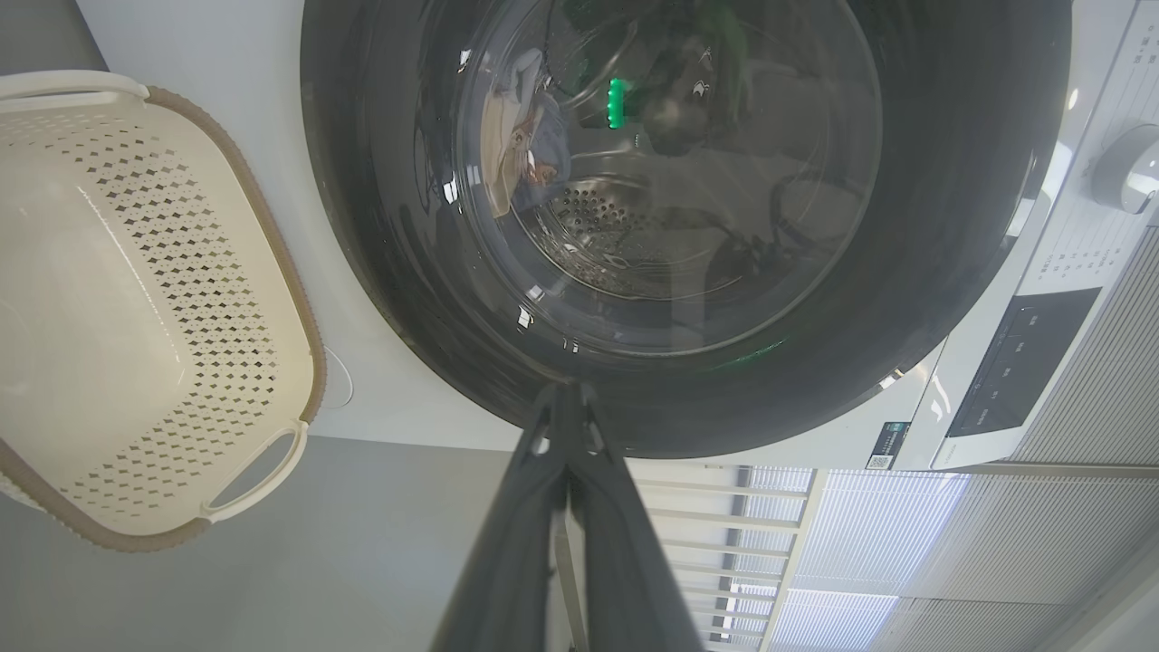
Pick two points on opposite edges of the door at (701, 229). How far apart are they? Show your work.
True span ≈ 44.1 cm
Edges: (333, 229), (1005, 229)
Apparent span = 1005 - 333 = 672 px
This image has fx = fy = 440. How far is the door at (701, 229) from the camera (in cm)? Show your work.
Distance from the camera = focal length * true span / apparent span = 440 * 44.1 / 672 = 28.9 cm
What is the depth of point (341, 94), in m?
0.284
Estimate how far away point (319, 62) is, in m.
0.276
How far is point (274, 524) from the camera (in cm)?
51.4
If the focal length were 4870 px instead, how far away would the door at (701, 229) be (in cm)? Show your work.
Distance from the camera = focal length * true span / apparent span = 4870 * 44.1 / 672 = 319.6 cm
